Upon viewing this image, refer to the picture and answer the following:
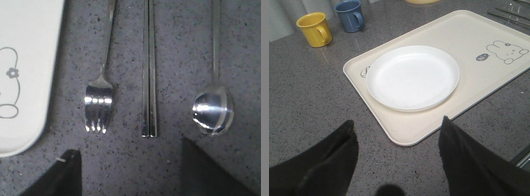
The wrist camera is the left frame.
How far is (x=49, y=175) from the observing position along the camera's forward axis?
91 millimetres

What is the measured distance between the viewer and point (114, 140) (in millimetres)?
257

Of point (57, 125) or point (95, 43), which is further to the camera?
point (95, 43)

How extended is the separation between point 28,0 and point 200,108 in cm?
20.8

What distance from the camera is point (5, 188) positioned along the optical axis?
244 millimetres

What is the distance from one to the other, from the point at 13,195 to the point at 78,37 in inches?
6.13

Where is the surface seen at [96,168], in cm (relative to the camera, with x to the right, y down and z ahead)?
(-3.0, 6.1, 25.0)

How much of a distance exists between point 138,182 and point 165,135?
0.154 feet

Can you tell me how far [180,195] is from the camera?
9.62 inches

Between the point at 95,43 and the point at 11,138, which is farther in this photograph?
the point at 95,43

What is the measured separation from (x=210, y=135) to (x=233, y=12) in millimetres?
133

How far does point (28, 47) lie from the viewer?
0.282 metres

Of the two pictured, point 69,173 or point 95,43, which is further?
point 95,43

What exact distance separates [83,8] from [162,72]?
0.108 meters

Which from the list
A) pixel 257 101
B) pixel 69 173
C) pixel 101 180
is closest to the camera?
pixel 69 173

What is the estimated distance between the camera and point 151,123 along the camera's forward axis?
0.260 meters

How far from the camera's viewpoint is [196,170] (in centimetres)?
9.4

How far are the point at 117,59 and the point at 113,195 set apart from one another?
0.413 ft

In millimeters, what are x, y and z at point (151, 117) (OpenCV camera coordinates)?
(19, 18, 263)

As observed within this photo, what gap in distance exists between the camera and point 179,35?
28.9 cm

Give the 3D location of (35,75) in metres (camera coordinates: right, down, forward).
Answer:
(-0.091, -0.021, 0.273)

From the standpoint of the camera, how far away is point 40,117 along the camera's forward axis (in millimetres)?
260

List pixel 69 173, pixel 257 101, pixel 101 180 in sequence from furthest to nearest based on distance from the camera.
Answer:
pixel 257 101, pixel 101 180, pixel 69 173
